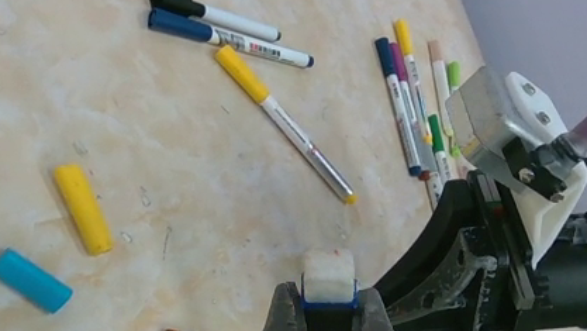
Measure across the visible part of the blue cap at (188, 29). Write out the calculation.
Real size: about 4.0 cm
Opposite edges: (148, 17), (210, 36)
Size in the image = sqrt((210 - 148)^2 + (36 - 17)^2) = 65 px
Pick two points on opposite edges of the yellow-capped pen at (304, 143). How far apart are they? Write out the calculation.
Real size: about 14.0 cm
Opposite edges: (220, 49), (355, 200)
Size in the image = sqrt((355 - 220)^2 + (200 - 49)^2) = 203 px
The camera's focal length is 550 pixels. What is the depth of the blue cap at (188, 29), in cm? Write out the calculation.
Distance from the camera = focal length * real size / size in the image = 550 * 4.0 / 65 = 33.8 cm
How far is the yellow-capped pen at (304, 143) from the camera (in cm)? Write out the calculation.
Distance from the camera = focal length * real size / size in the image = 550 * 14.0 / 203 = 37.9 cm
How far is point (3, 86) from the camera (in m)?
0.242
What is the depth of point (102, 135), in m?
0.273
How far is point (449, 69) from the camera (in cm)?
64.3
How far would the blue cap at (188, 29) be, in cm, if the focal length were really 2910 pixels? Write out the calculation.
Distance from the camera = focal length * real size / size in the image = 2910 * 4.0 / 65 = 179.1 cm
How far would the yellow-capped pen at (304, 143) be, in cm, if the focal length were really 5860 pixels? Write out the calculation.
Distance from the camera = focal length * real size / size in the image = 5860 * 14.0 / 203 = 404.1 cm
